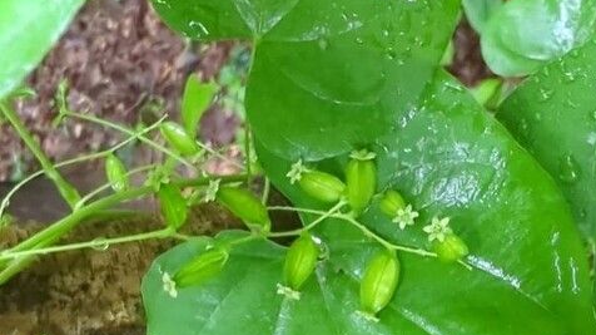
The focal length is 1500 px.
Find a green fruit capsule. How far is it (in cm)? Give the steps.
Position in the image: (380, 282)
Edges: (368, 314), (391, 251)
Apparent size = √((391 - 368)² + (314 - 251)²) = 67 px
Real size ≈ 1.2 cm
Distance from the camera = focal length × real size / apparent size = 1500 × 1.2 / 67 = 26.9 cm
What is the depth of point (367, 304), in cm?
27.7
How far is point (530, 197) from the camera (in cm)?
27.2
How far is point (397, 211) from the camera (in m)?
0.279
